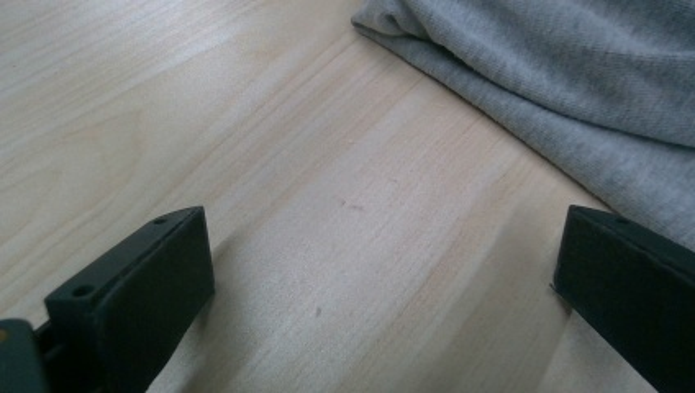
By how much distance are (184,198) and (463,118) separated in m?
0.095

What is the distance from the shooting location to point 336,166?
0.375ft

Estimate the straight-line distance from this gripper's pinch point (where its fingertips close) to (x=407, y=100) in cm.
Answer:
4.5

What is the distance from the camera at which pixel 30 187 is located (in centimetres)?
11.0

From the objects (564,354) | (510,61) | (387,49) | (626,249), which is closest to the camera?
(626,249)

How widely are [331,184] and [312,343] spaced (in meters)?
0.046

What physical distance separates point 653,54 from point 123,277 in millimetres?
136

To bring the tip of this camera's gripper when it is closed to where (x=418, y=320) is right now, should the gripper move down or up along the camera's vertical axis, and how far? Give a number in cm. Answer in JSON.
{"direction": "down", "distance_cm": 2.5}

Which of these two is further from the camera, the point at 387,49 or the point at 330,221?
the point at 387,49

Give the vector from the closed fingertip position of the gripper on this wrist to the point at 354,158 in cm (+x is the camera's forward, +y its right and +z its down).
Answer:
(0.2, -0.7, -2.0)

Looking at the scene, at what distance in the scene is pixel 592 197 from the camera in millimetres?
110

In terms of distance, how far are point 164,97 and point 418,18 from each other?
9.3cm

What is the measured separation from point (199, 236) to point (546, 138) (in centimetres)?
10.3

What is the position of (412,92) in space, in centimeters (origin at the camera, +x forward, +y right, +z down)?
(12.8, 2.3, -3.8)

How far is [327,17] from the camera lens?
146mm

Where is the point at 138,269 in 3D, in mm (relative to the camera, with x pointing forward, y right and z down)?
(60, -36, 12)

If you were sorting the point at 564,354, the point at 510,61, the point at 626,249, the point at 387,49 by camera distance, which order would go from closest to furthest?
the point at 626,249 → the point at 564,354 → the point at 510,61 → the point at 387,49

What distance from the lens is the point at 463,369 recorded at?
0.089 metres

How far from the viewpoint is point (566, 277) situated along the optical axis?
0.269 feet

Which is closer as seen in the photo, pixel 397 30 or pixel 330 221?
pixel 330 221

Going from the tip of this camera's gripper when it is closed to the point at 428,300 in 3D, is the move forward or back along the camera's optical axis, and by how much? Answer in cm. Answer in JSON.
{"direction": "back", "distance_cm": 1.7}

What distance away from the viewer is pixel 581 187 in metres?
0.111

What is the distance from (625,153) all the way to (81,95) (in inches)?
7.10

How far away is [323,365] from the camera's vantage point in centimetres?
8.9

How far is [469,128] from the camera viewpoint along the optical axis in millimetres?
121

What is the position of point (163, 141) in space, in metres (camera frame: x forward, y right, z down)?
(0.118, -0.062, -0.018)

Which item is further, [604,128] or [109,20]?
[109,20]
